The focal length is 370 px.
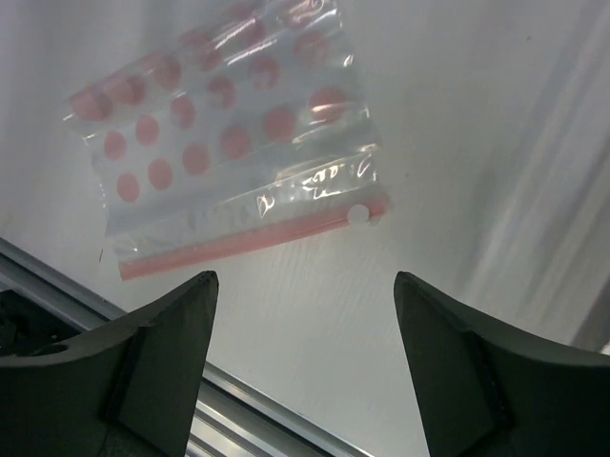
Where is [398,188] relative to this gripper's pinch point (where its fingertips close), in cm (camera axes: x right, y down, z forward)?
(6.4, -5.0, 10.9)

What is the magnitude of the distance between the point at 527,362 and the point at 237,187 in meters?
0.26

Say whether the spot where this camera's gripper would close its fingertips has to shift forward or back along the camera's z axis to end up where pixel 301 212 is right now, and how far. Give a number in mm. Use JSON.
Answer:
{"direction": "forward", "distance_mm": 137}

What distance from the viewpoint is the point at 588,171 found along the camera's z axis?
22.0 centimetres

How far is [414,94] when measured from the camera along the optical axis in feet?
0.81

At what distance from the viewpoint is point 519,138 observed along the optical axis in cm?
22.9

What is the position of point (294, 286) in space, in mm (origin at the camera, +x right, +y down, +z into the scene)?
(-12, 42, 297)

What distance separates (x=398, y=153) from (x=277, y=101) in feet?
0.32

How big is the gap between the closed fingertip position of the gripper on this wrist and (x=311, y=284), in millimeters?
144

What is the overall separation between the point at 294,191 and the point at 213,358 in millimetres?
170

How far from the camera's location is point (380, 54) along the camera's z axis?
0.25 m

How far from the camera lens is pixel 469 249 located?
0.25 m

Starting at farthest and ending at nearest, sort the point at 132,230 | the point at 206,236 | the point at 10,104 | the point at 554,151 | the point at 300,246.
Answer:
the point at 10,104 → the point at 132,230 → the point at 206,236 → the point at 300,246 → the point at 554,151

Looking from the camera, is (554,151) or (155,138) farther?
(155,138)

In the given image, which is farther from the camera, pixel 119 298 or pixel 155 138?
pixel 119 298

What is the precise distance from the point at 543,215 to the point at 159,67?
31.0cm

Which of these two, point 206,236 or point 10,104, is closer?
point 206,236

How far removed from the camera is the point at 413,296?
0.416 ft

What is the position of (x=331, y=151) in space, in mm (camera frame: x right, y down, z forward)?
(16, -59, 271)

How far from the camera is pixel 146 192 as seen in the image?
0.33 meters

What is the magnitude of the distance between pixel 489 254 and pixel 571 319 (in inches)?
2.48

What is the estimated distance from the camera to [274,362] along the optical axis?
0.31 m

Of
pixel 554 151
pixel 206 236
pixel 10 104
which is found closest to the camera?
pixel 554 151

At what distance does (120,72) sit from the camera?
32.4cm

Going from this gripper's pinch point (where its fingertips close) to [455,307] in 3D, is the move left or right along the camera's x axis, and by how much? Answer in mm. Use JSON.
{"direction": "right", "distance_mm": 43}

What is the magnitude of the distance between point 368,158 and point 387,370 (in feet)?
0.52

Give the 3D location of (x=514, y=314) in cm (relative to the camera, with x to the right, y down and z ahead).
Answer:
(13.6, 5.4, 24.5)
